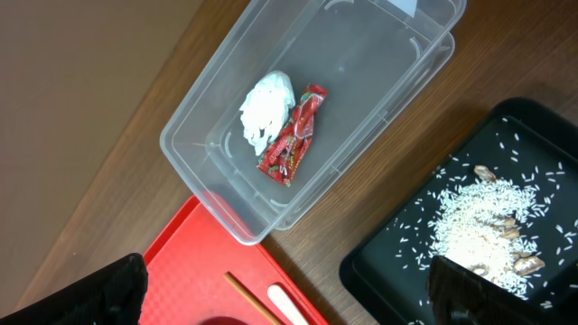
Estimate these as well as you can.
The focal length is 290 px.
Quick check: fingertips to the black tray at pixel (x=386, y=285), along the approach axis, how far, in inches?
7.4 in
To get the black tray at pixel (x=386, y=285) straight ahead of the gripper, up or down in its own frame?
Down
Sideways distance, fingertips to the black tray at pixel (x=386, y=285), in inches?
Right by 4.7 in
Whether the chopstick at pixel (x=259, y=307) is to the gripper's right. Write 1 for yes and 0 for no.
0
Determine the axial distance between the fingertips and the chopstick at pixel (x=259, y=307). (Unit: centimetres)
21.7 cm
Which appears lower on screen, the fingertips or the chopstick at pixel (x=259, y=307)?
The chopstick at pixel (x=259, y=307)
